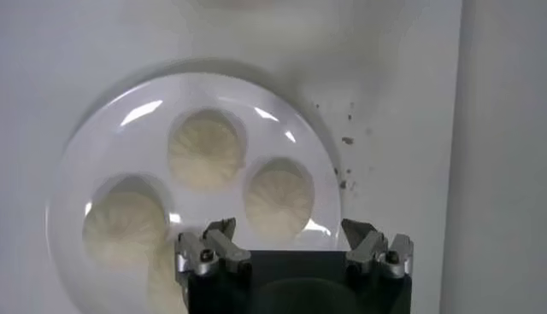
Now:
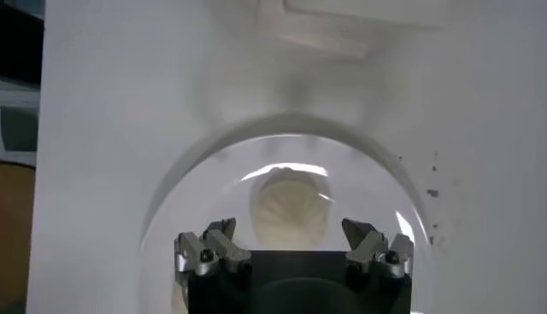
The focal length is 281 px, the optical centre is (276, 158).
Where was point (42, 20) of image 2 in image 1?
out of view
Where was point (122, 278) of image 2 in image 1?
[36, 216]
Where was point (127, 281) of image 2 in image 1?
[42, 219]
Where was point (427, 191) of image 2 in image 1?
[342, 139]
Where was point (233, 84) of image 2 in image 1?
[152, 27]
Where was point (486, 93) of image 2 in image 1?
[401, 48]
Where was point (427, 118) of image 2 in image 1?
[345, 69]
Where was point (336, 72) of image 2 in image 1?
[256, 20]
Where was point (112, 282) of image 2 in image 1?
[25, 220]
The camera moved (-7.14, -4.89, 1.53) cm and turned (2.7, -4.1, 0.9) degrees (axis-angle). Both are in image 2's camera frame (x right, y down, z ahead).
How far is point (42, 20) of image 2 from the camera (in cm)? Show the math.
Same point in image 1: out of view, so can't triangulate
Estimated depth: about 70.2 cm
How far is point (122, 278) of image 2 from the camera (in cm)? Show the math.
Same point in image 1: (36, 216)
Lens distortion: small
Without the rotation = (36, 216) rotated by (-2.7, 4.1, -0.9) degrees = (67, 230)
Parallax in x = 67 - 122 = -55 px
Pixels from centre = 67 - 276 = -209 px
Depth = (focal length * move right - pixels from centre * move ahead) / parallax = (281 * (-7.14) - (-209) * 1.53) / (-55) = (-2006.34 - (-319.77)) / (-55) = -1686.57 / (-55) = 30.7 cm
